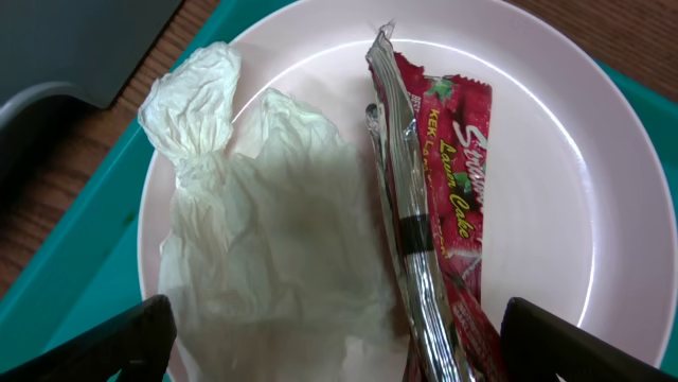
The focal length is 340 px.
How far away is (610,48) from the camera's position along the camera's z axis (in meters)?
0.153

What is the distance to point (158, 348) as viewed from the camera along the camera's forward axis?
3.46 inches

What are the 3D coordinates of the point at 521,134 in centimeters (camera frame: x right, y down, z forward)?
(7.2, -2.1, 13.2)

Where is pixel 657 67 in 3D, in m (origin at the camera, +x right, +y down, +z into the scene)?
(0.143, -0.054, 0.152)

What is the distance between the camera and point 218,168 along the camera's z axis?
0.126 metres

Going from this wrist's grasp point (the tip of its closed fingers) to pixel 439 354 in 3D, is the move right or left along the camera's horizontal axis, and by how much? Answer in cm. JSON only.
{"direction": "right", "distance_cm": 2.5}

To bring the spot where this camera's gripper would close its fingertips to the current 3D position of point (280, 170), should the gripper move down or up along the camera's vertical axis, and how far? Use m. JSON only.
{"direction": "up", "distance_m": 0.042}

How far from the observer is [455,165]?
4.97 inches

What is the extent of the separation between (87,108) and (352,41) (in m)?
0.119

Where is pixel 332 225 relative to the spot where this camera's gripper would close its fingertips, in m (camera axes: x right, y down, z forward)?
(-0.001, -0.022, 0.031)

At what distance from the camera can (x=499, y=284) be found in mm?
127

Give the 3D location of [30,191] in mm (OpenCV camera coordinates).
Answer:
(-130, 1, 145)

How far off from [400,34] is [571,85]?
0.217ft

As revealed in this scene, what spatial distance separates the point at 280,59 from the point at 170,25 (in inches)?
2.55

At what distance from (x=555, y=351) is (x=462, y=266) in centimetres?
4.4

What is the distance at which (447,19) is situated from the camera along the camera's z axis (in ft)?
0.421

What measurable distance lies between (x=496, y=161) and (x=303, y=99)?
0.258ft

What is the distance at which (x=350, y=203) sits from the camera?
127 millimetres

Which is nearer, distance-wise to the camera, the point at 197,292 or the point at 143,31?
the point at 197,292

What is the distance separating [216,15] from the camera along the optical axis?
0.459ft

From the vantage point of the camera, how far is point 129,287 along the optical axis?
0.137 meters

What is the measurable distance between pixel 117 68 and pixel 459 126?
0.466 feet

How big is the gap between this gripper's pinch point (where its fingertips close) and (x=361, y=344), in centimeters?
3.6

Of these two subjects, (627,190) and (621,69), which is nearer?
(627,190)
